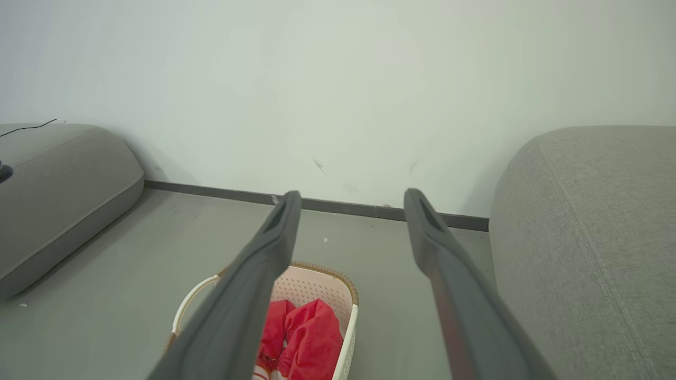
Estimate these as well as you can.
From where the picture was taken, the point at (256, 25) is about 22.2 inches away.
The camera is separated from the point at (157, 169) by 41.8 inches.
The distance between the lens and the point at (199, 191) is 40.8 inches.
